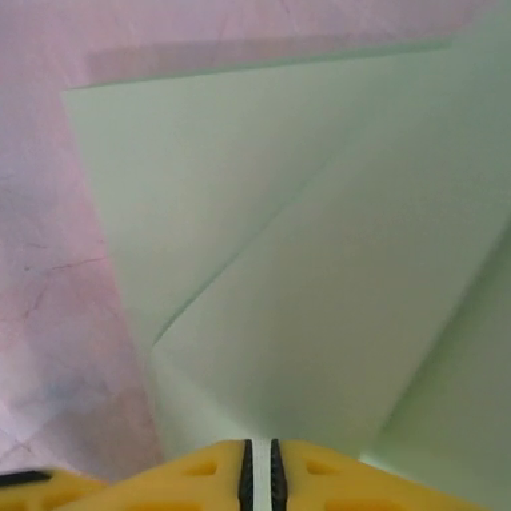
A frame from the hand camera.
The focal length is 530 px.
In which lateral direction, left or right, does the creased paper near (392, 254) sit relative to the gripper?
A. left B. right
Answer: B
